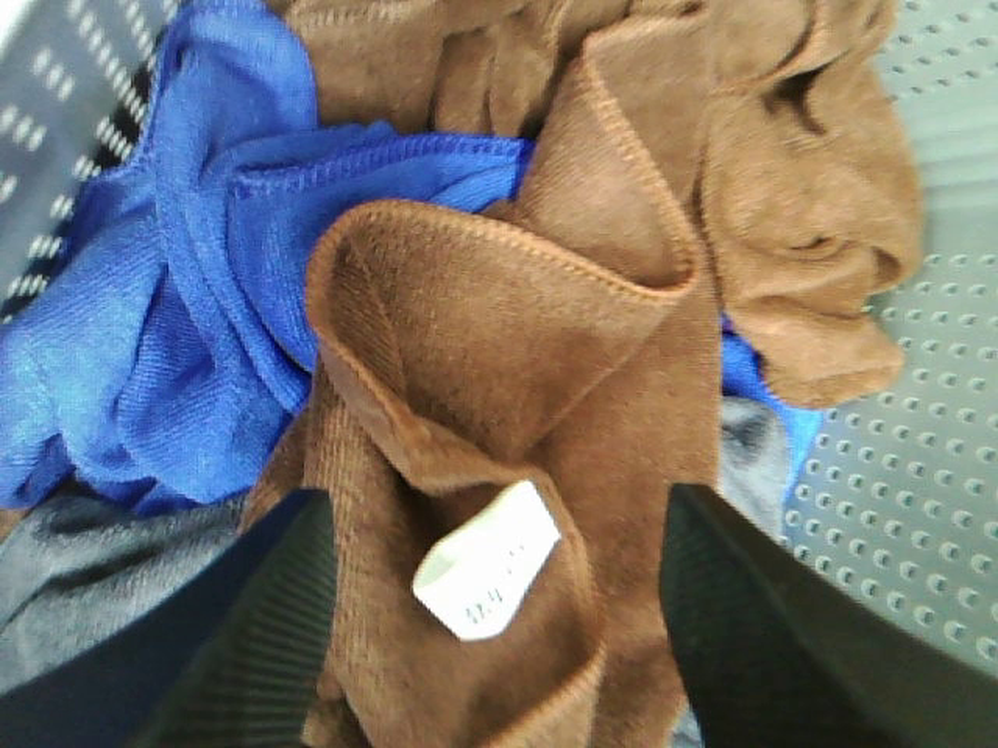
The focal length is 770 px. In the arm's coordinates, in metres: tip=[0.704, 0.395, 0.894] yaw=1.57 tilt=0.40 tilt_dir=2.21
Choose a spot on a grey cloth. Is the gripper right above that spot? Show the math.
Grey cloth: at (94, 546)
Spot straight below the gripper: (435, 475)
Offset right in the picture ~ -0.068 m
Offset up in the picture ~ -0.024 m
Picture right, in the arm's axes = (cos(yaw), sin(yaw)) = (cos(1.57), sin(1.57)) = (0.001, 1.000)
Picture up, in the arm's axes = (-sin(yaw), cos(yaw)) = (-1.000, 0.001)
Move = offset right * picture right + offset up * picture up = -0.068 * (0.001, 1.000) + (-0.024) * (-1.000, 0.001) = (0.024, -0.068) m
Goal = tip + move = (0.704, 0.395) + (0.024, -0.068) = (0.728, 0.327) m
Length of the move = sqrt(0.024**2 + (-0.068)**2) = 0.072 m
Lined up (within 0.02 m)? 0.072 >= 0.02, so no
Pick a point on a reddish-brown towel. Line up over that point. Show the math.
Reddish-brown towel: at (546, 329)
Spot straight below the gripper: (435, 475)
Offset right in the picture ~ 0.038 m
Offset up in the picture ~ 0.024 m
Picture right, in the arm's axes = (cos(yaw), sin(yaw)) = (cos(1.57), sin(1.57)) = (0.001, 1.000)
Picture up, in the arm's axes = (-sin(yaw), cos(yaw)) = (-1.000, 0.001)
Move = offset right * picture right + offset up * picture up = 0.038 * (0.001, 1.000) + 0.024 * (-1.000, 0.001) = (-0.024, 0.038) m
Goal = tip + move = (0.704, 0.395) + (-0.024, 0.038) = (0.680, 0.433) m
Length of the move = sqrt((-0.024)**2 + 0.038**2) = 0.045 m
Lined up before the move (within 0.02 m)? 0.045 >= 0.02, so no
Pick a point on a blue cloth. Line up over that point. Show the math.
Blue cloth: at (173, 314)
Spot straight below the gripper: (435, 475)
Offset right in the picture ~ -0.050 m
Offset up in the picture ~ 0.028 m
Picture right, in the arm's axes = (cos(yaw), sin(yaw)) = (cos(1.57), sin(1.57)) = (0.001, 1.000)
Picture up, in the arm's axes = (-sin(yaw), cos(yaw)) = (-1.000, 0.001)
Move = offset right * picture right + offset up * picture up = -0.050 * (0.001, 1.000) + 0.028 * (-1.000, 0.001) = (-0.028, -0.050) m
Goal = tip + move = (0.704, 0.395) + (-0.028, -0.050) = (0.676, 0.345) m
Length of the move = sqrt((-0.028)**2 + (-0.050)**2) = 0.057 m
Lined up before the move (within 0.02 m)? 0.057 >= 0.02, so no
